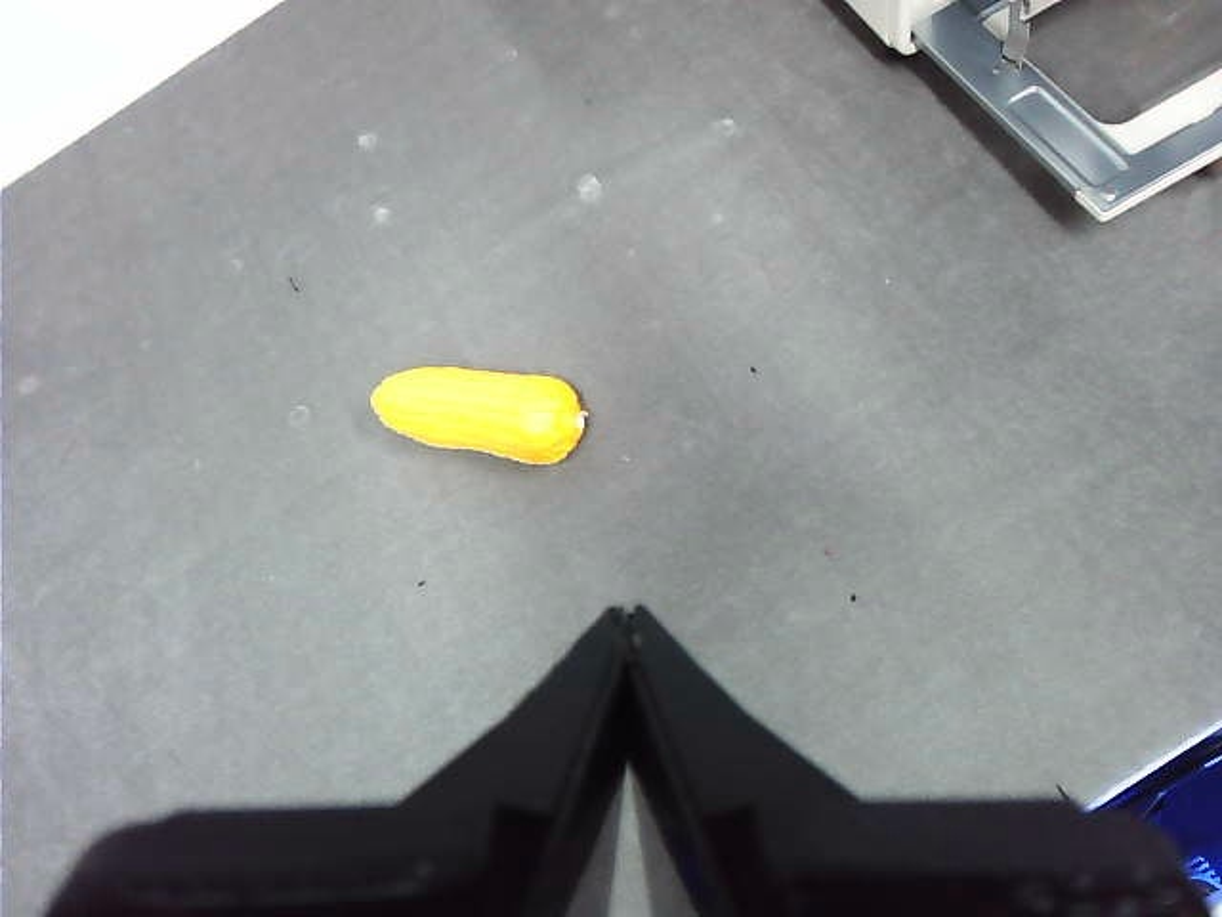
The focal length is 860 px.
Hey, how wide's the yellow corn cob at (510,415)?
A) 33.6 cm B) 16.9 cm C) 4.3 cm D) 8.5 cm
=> C
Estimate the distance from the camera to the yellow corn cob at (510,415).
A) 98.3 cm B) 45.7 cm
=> B
